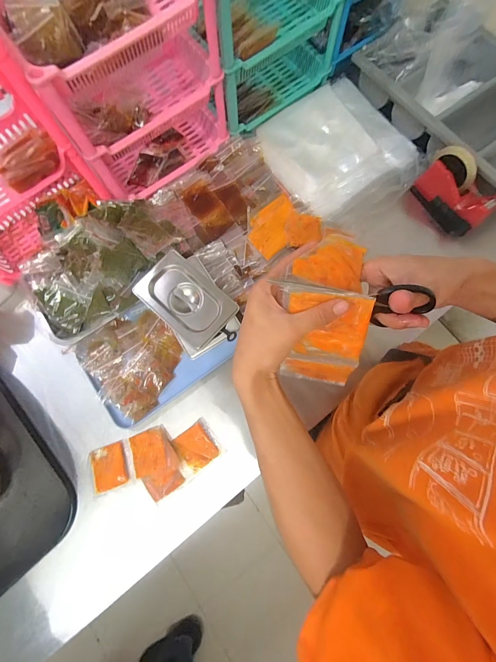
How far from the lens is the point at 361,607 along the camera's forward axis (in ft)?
0.73

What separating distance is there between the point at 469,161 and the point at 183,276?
0.61 meters

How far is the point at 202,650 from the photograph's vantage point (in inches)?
44.58

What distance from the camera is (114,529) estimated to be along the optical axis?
1.723 ft

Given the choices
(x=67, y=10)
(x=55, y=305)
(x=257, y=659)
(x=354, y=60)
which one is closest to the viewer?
(x=67, y=10)

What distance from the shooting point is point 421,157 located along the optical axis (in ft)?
2.18

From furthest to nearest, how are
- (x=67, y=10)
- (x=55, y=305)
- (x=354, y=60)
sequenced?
1. (x=354, y=60)
2. (x=55, y=305)
3. (x=67, y=10)

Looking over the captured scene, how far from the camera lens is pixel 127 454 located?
57.9 cm

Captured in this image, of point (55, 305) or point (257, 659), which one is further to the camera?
point (257, 659)

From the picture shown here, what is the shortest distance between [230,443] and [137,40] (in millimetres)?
660

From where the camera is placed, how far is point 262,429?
297 mm

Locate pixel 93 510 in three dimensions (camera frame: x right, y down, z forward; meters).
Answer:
(-0.284, 0.330, 0.542)

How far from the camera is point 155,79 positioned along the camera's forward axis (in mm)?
622

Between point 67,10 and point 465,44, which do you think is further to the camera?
point 465,44

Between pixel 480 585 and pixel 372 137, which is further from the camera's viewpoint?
pixel 372 137

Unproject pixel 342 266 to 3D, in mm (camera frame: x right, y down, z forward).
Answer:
(97, -67, 304)

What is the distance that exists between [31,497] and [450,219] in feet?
3.58

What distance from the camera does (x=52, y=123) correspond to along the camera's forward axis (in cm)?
45.8

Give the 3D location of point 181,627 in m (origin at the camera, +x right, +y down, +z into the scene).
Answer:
(-0.260, 1.163, 1.156)

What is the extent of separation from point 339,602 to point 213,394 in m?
0.40

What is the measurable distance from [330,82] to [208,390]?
77.0 cm

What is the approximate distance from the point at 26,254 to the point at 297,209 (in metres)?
0.63

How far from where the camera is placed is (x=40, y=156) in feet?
1.53
